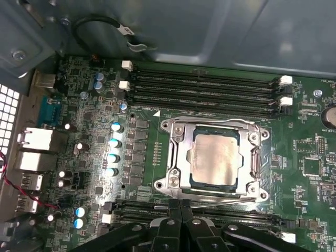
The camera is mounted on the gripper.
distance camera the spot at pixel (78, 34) The camera is 17.1 centimeters from the spot at pixel (78, 34).
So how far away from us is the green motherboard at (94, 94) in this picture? Its depth is about 20.2 centimeters.
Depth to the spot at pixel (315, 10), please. It's roughly 12.8 centimeters from the lens.
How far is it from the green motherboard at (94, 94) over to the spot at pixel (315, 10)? approx 18.3 centimeters
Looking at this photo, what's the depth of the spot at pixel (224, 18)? Somewhere near 14.3 centimeters.
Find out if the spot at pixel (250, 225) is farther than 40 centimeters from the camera Nope
